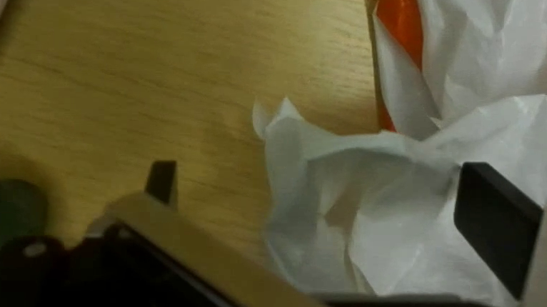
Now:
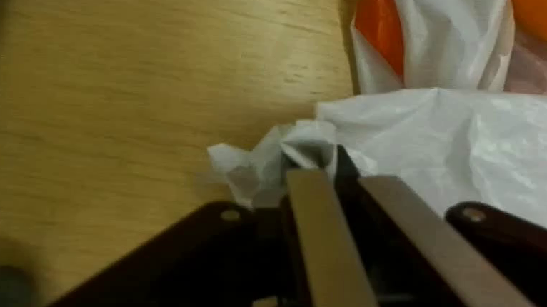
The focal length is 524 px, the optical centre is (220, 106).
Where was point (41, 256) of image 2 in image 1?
[52, 177]
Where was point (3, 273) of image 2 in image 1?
[17, 185]
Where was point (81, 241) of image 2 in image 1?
[89, 168]
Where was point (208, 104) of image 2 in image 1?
[217, 57]
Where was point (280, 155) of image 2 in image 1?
moved
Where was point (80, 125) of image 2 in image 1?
[97, 63]
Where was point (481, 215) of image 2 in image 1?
on the gripper
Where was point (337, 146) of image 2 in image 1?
moved
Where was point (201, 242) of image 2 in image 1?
on the gripper
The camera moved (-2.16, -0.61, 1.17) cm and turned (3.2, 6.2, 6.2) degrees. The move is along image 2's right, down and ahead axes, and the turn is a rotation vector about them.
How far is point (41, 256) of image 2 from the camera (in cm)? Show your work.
Same point in image 1: (52, 177)
Lens distortion: small
Corrected for the turn = (52, 177) rotated by (-3.2, -6.2, -6.2) degrees = (-4, 233)
Parallax in x = -4 − 41 = -45 px
Pixels from centre = -4 − 220 = -224 px
Depth = (focal length × move right − pixels from centre × move ahead) / parallax = (524 × (-2.16) − (-224) × 1.17) / (-45) = (-1131.84 − (-262.08)) / (-45) = -869.76 / (-45) = 19.3 cm
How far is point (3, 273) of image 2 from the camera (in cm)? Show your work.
Same point in image 1: (17, 185)
Lens distortion: small
Corrected for the turn = (17, 185) rotated by (-3.2, -6.2, -6.2) degrees = (-42, 246)
Parallax in x = -42 − 3 = -45 px
Pixels from centre = -42 − 220 = -262 px
Depth = (focal length × move right − pixels from centre × move ahead) / parallax = (524 × (-2.16) − (-262) × 1.17) / (-45) = (-1131.84 − (-306.54)) / (-45) = -825.3 / (-45) = 18.3 cm
